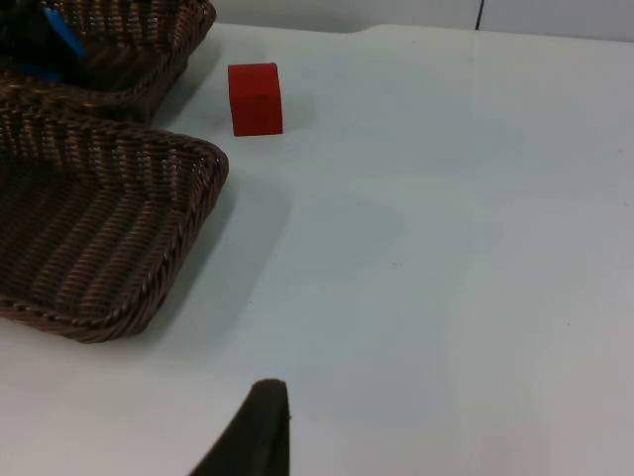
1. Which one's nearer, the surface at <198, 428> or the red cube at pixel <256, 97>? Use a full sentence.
Out of the surface at <198, 428> and the red cube at pixel <256, 97>, closest to the camera is the surface at <198, 428>.
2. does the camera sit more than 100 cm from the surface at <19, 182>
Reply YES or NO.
NO
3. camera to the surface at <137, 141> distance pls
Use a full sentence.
The surface at <137, 141> is at a depth of 50.0 cm.
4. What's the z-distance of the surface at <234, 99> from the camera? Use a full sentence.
Along the camera's viewing axis, the surface at <234, 99> is 56.2 cm out.
